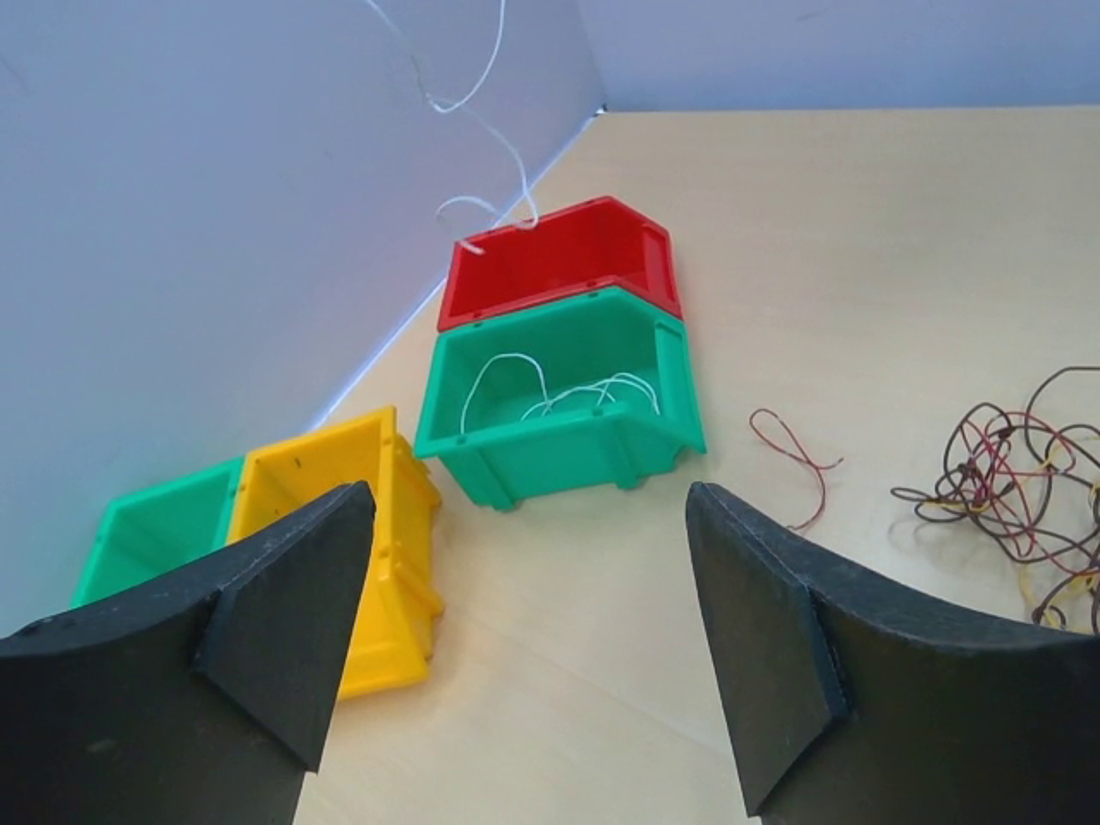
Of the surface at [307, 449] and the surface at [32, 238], the surface at [307, 449] is lower.
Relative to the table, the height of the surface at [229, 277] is 147mm.
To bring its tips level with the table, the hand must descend 255mm.
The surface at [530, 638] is 0mm above the table.
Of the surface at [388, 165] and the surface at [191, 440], the surface at [388, 165] is higher.
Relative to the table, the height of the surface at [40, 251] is 240mm.
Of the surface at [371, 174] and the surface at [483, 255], the surface at [483, 255] is lower.
